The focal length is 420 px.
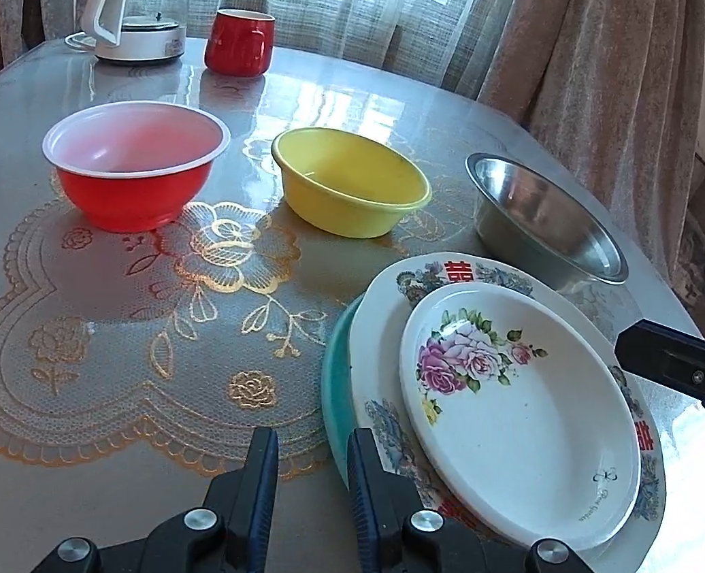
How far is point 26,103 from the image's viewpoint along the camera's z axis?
31.4 cm

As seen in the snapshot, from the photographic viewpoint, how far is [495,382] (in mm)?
210

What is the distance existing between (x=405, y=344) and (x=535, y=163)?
59.5 centimetres

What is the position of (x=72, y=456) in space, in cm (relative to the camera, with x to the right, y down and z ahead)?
(-10.8, 6.4, 12.5)

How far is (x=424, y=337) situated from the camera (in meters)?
0.200

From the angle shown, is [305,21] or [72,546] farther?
[305,21]

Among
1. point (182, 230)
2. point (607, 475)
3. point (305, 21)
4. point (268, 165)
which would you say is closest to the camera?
point (607, 475)

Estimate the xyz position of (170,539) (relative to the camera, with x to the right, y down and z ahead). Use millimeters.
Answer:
(-33, 47, 61)

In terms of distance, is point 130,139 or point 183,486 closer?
point 183,486

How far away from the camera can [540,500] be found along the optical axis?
16.8 centimetres

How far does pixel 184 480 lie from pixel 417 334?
11.7 centimetres

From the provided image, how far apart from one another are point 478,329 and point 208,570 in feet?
0.652

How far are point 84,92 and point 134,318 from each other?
0.346 m

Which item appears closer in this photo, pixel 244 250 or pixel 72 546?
pixel 72 546

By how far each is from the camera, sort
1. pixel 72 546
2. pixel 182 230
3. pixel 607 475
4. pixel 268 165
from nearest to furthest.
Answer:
pixel 72 546
pixel 607 475
pixel 182 230
pixel 268 165

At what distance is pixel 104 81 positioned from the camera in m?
0.390

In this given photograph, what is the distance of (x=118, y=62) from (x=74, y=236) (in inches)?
14.86

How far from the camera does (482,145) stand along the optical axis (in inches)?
23.14

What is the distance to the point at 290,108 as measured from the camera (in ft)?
1.465

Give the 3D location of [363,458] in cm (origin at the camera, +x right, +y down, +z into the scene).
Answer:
(0.3, 4.3, 9.9)

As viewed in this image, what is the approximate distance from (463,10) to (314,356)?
44.05 inches

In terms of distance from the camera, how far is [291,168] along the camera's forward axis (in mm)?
247

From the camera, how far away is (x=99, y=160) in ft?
0.753
